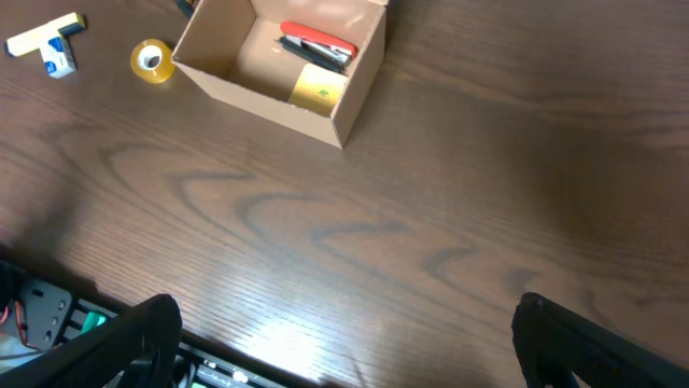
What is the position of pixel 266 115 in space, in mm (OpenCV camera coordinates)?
(-93, -95, 432)

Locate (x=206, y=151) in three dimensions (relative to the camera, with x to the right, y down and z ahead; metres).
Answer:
(-0.175, -0.053, 0.452)

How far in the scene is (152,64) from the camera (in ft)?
1.549

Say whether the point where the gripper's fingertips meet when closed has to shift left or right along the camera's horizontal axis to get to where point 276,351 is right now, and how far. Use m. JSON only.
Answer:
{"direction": "left", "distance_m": 0.075}

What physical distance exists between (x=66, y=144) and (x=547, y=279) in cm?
63.4

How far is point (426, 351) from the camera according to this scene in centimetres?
38.7

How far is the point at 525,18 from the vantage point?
1.448 ft

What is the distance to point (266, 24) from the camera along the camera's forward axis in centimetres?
47.4

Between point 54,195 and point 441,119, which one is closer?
point 441,119

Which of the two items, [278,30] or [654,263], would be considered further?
[278,30]

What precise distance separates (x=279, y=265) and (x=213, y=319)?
0.101m

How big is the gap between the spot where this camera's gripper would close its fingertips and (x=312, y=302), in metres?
0.328

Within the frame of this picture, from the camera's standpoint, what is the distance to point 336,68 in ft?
1.436

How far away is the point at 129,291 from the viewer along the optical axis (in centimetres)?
43.1

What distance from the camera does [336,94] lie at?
433 millimetres

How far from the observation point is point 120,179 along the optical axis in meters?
0.457

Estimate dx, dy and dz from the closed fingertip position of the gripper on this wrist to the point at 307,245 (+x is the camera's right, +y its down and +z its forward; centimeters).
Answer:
(-4.1, 2.8, 32.5)

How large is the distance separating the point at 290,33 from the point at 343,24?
0.074 meters

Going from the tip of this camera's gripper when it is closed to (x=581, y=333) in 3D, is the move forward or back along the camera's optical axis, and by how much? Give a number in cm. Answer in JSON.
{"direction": "back", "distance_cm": 2.6}

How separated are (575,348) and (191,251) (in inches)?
17.09

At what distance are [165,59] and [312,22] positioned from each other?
204mm

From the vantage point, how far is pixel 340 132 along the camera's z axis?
39.1 centimetres

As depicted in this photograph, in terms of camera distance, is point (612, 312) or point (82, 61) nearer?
point (612, 312)

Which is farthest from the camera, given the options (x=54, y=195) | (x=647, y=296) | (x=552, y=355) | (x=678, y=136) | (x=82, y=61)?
(x=82, y=61)

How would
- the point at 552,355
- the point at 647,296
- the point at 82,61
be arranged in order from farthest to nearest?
the point at 82,61
the point at 647,296
the point at 552,355

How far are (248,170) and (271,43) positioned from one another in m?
0.177

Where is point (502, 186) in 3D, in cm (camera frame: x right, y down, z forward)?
(18.9, -0.6, 40.9)
